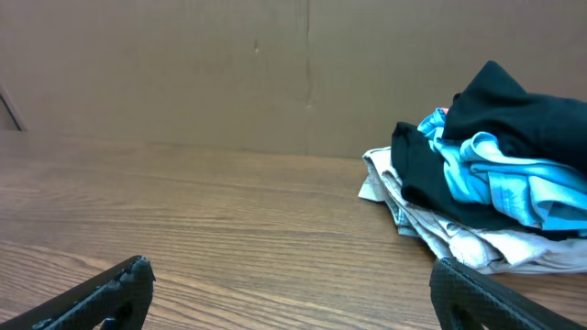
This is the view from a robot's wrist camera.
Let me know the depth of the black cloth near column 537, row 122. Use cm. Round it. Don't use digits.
Twenty-nine centimetres
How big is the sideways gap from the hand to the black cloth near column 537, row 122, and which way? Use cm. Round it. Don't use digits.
Twenty-four centimetres right
